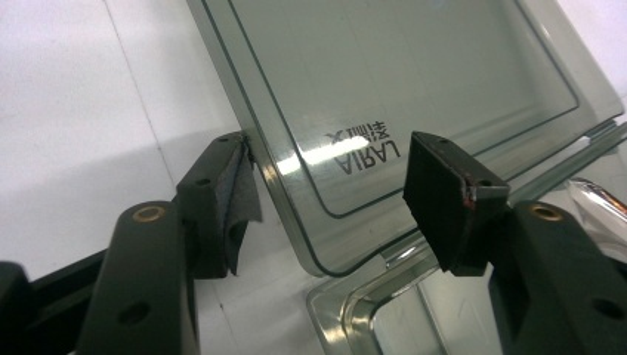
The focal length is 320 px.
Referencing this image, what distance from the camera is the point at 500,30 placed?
193mm

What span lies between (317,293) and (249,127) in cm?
6.0

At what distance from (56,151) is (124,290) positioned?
0.063m

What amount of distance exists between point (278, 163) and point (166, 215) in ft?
0.147

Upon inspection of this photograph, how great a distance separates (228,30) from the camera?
11.6cm

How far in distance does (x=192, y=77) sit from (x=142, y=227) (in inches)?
2.51

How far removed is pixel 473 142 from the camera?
158 mm

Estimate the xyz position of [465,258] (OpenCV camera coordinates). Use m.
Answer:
(0.034, 0.018, 0.072)

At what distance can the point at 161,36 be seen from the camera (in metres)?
0.106

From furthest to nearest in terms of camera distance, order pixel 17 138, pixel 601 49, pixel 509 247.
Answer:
pixel 601 49 → pixel 17 138 → pixel 509 247

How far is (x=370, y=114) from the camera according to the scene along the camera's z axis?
0.135 meters

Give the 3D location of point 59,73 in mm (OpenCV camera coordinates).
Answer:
(-73, -30, 92)

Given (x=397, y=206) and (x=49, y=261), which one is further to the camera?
(x=397, y=206)

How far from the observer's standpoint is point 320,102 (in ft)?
0.411

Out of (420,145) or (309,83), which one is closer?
(420,145)

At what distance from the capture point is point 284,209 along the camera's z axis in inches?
4.29

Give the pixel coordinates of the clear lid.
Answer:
(355, 89)

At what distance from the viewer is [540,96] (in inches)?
7.69
